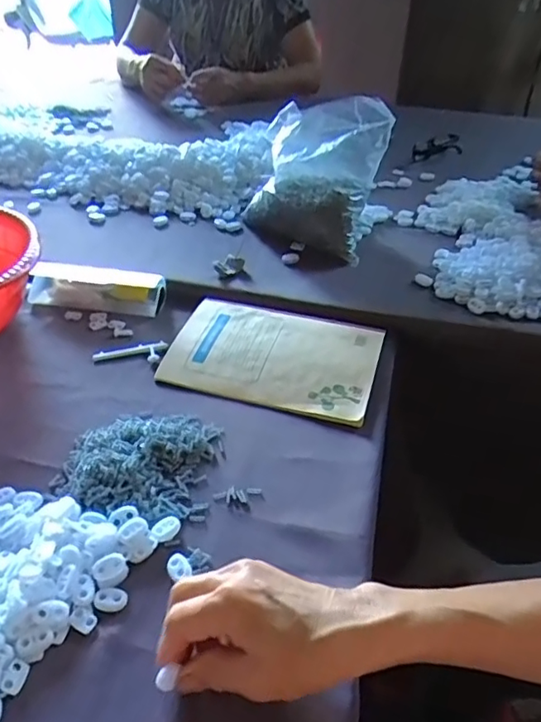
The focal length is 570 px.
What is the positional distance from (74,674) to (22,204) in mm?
716

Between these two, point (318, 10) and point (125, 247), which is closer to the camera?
point (125, 247)

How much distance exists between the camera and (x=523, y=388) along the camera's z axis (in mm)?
682

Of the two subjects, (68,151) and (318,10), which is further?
(318,10)

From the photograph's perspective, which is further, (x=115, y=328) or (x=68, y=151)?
(x=68, y=151)

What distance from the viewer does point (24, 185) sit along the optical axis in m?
0.934

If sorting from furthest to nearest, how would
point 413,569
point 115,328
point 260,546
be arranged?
point 413,569
point 115,328
point 260,546

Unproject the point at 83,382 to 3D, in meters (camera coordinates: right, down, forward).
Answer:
(-0.185, 0.022, 0.569)

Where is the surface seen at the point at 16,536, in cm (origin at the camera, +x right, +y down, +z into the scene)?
(-18.4, 12.8, 41.6)

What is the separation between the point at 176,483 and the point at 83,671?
0.495 ft

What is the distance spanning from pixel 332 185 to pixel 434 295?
196 millimetres

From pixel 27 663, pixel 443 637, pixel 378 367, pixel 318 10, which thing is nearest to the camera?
pixel 443 637

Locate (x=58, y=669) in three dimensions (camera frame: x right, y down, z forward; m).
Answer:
(-0.132, 0.191, 0.356)

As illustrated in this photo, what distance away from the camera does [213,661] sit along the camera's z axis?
12.72 inches

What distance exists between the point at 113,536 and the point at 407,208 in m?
0.680

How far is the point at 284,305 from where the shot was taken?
0.663 meters

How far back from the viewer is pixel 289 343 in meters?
0.598

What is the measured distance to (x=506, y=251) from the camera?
0.718m

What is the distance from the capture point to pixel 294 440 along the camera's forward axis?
1.678 ft

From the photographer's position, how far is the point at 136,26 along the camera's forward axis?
1.639m

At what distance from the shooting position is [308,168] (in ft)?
2.495

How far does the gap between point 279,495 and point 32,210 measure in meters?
0.626

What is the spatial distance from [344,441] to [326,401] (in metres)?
0.052
